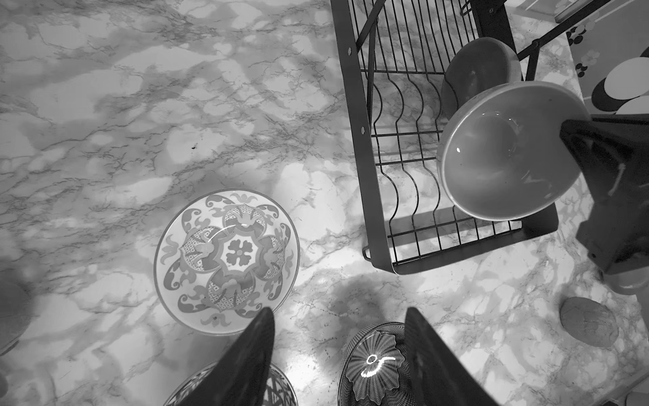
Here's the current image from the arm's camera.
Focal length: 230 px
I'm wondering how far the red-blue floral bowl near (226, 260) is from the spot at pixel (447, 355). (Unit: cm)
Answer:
Estimated: 24.1 cm.
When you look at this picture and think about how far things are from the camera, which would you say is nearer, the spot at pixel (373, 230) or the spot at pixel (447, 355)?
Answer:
Should be the spot at pixel (447, 355).
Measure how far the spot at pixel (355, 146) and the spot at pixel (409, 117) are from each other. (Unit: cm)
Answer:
Close to 12.9 cm.
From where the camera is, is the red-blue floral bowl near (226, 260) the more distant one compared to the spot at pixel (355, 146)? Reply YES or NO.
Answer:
NO.
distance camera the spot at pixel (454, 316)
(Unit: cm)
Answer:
The camera is 33.6 cm from the spot at pixel (454, 316).
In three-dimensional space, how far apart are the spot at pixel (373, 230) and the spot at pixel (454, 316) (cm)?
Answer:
About 19.9 cm apart.
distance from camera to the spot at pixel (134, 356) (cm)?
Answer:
About 22.2 cm.
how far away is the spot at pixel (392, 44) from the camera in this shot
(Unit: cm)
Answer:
Maybe 36.2 cm.
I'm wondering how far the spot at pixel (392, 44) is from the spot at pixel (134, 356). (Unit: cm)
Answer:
Roughly 48.9 cm in a straight line.
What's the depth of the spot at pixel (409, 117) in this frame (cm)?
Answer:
Its depth is about 36.2 cm.
